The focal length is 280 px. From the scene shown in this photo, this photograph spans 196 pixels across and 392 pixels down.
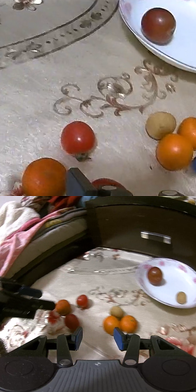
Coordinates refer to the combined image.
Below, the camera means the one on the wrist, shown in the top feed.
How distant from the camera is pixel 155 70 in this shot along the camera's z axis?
0.32 meters

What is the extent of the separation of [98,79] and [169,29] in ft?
0.35

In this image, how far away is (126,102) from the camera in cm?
27.8

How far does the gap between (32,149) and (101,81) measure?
10.4 cm

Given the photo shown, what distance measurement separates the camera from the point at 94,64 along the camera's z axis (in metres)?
0.30

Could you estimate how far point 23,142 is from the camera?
227 mm

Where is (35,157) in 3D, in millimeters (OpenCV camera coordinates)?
(-51, 49, 221)

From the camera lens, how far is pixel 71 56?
11.88 inches

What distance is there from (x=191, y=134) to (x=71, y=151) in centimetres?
11.0

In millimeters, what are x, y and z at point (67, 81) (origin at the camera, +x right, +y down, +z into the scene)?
(-30, -17, 280)

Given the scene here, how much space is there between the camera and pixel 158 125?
24.5 centimetres

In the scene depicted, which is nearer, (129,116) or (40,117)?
(40,117)

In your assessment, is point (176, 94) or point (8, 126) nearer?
point (8, 126)

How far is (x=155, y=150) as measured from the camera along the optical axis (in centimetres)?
25.1

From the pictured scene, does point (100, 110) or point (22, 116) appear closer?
point (22, 116)

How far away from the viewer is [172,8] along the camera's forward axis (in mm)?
383

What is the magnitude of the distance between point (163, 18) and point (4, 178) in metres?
0.24
